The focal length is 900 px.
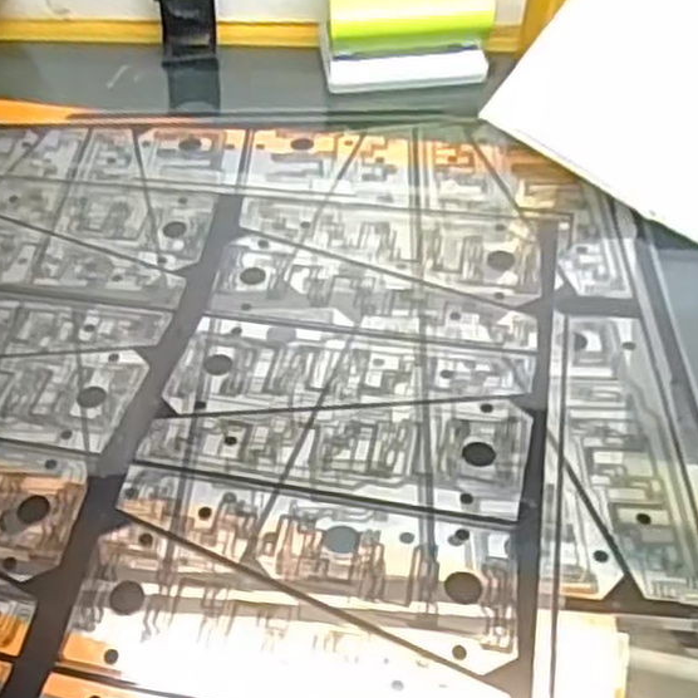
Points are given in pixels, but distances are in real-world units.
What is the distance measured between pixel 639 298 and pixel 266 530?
0.718ft

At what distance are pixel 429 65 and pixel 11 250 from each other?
30.1cm

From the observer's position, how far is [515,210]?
506mm

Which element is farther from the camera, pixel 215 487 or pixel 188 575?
pixel 215 487

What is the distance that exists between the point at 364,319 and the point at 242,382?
2.77 inches

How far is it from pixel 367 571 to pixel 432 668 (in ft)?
0.144

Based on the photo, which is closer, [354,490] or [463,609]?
[463,609]

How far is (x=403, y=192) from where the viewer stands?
1.706 feet

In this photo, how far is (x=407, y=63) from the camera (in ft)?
2.042

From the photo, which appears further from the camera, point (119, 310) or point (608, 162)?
point (608, 162)

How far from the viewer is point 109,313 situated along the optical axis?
1.432 ft

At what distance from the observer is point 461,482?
363mm

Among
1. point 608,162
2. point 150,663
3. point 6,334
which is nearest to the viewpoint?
point 150,663

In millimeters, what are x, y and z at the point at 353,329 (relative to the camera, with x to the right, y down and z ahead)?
(1, -8, 433)

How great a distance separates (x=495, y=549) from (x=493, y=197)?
23.6 cm

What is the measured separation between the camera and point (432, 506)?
35.3 cm

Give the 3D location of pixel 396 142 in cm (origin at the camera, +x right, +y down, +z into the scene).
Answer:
(2.4, -11.7, 55.9)

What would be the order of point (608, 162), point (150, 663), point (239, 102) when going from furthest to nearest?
point (239, 102)
point (608, 162)
point (150, 663)

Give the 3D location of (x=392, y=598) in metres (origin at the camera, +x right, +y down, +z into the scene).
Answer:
(0.015, 0.089, 0.320)

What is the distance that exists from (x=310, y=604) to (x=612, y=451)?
142mm

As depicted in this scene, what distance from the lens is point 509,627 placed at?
313 millimetres

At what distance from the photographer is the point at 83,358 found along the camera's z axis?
16.18 inches

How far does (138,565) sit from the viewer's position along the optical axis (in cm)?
32.4
